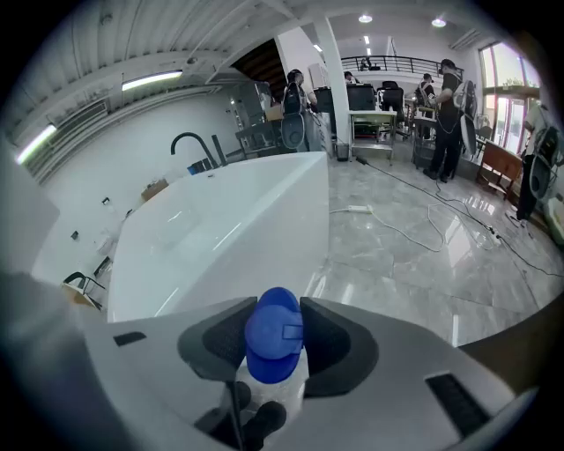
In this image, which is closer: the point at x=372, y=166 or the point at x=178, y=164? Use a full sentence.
In the depth comparison of the point at x=372, y=166 and the point at x=178, y=164, the closer one is the point at x=372, y=166.
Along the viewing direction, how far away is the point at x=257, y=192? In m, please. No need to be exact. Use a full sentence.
The camera sees the point at x=257, y=192 at a depth of 0.7 meters.
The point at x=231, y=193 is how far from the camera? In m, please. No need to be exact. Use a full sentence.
By my estimate, the point at x=231, y=193 is 0.8 meters from the camera.
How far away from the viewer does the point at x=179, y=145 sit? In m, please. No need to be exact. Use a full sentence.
The camera sees the point at x=179, y=145 at a depth of 2.7 meters.
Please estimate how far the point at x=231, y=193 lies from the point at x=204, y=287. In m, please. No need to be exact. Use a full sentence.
Taking depth into account, the point at x=231, y=193 and the point at x=204, y=287 are 0.7 meters apart.
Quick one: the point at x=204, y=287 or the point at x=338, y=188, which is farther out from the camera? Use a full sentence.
When the point at x=338, y=188 and the point at x=204, y=287 are compared by camera distance, the farther is the point at x=338, y=188.
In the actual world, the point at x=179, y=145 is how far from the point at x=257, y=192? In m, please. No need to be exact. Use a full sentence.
Measured point to point, the point at x=179, y=145 and the point at x=257, y=192 are 3.8 meters apart.
